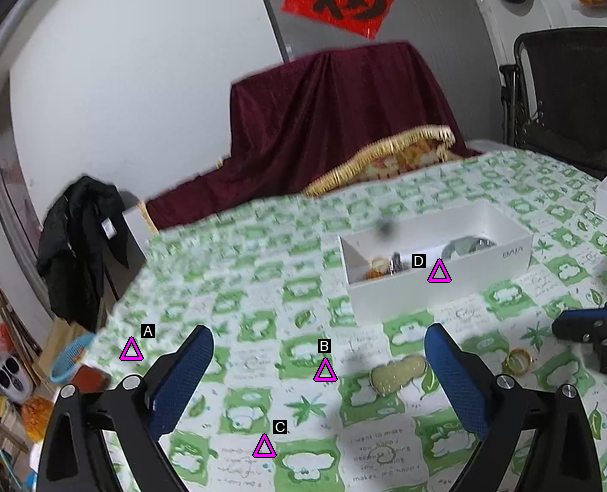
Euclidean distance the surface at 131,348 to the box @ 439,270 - 36.6 cm
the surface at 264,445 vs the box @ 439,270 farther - the box @ 439,270
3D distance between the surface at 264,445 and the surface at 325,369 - 7.7 cm
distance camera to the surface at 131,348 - 27.3 cm
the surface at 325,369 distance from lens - 18.7 cm
